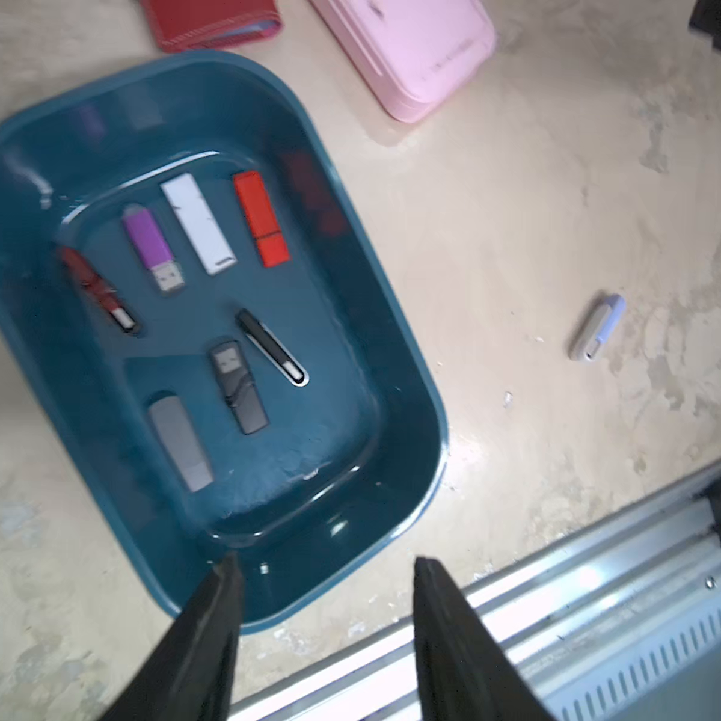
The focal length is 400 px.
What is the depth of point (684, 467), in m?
0.341
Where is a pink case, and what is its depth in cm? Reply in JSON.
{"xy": [411, 49], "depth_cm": 25.5}
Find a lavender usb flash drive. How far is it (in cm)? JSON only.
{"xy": [597, 326], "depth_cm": 30.9}
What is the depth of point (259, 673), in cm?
24.9
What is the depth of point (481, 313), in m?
0.296
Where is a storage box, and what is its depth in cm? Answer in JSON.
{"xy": [11, 205], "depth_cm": 18.7}
